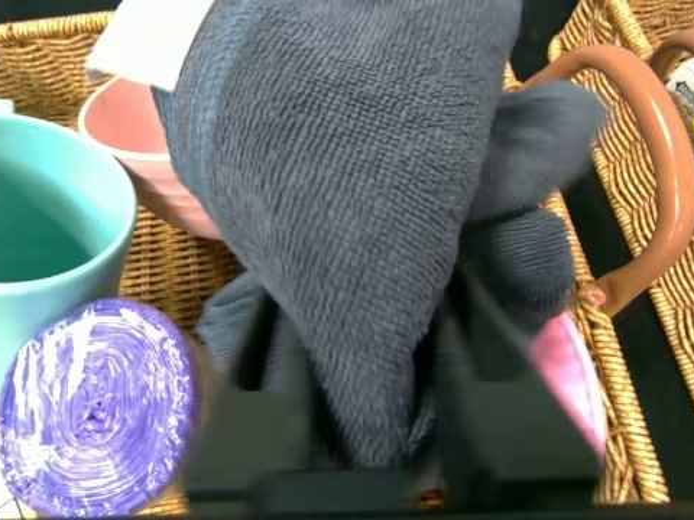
nearer item, the soft grey cloth at (343, 188) vs the spot at pixel (58, 285):
the soft grey cloth at (343, 188)
the spot at pixel (615, 211) depth estimate:
0.302 m
the spot at pixel (164, 237) depth:
0.280 m
distance from camera to the spot at pixel (318, 87):
0.087 m
foreground pick, the spot at pixel (626, 425) vs the spot at pixel (126, 487):
the spot at pixel (126, 487)
the spot at pixel (350, 213) camera depth:
0.086 m
